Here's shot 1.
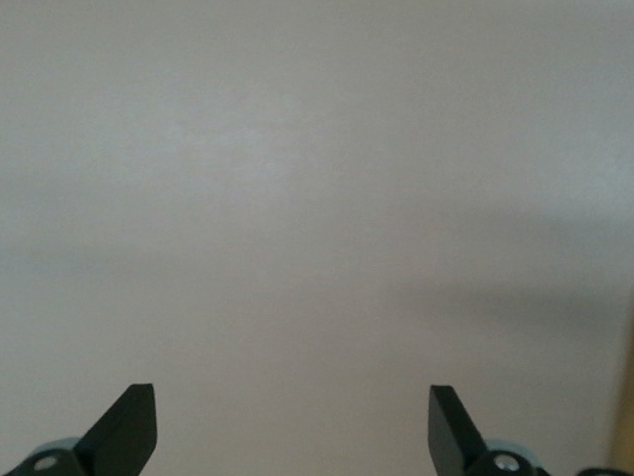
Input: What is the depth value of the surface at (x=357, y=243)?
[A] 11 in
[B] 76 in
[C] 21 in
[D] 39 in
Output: [C] 21 in
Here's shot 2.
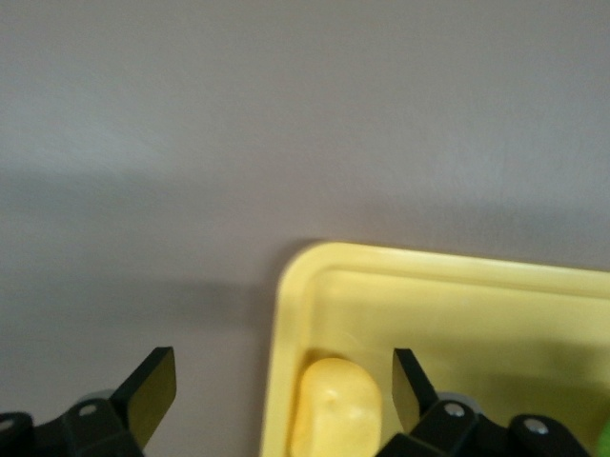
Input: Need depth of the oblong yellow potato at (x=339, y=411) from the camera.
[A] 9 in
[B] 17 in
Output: [A] 9 in
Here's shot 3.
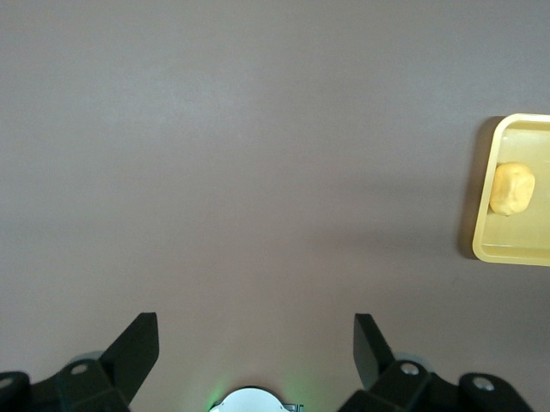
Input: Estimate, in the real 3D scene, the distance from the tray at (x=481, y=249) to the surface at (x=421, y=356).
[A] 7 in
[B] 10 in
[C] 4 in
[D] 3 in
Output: [B] 10 in
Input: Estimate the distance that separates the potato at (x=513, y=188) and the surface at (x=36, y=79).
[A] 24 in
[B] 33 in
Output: [B] 33 in
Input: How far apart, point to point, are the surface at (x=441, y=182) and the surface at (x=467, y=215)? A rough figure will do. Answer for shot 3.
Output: 3 in
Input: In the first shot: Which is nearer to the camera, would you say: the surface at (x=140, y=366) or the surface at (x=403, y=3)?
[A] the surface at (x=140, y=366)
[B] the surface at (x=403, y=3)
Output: [B] the surface at (x=403, y=3)
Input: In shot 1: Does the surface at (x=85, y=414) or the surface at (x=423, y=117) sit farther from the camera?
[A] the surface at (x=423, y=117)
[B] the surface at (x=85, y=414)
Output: [B] the surface at (x=85, y=414)
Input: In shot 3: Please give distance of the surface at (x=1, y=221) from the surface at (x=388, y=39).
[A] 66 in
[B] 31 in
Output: [B] 31 in
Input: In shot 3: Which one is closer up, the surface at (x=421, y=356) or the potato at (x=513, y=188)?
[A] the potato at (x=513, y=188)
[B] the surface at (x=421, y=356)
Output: [A] the potato at (x=513, y=188)
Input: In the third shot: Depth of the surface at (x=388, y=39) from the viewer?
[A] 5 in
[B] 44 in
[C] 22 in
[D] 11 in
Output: [C] 22 in
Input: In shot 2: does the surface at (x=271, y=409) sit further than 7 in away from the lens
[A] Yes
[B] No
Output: [A] Yes
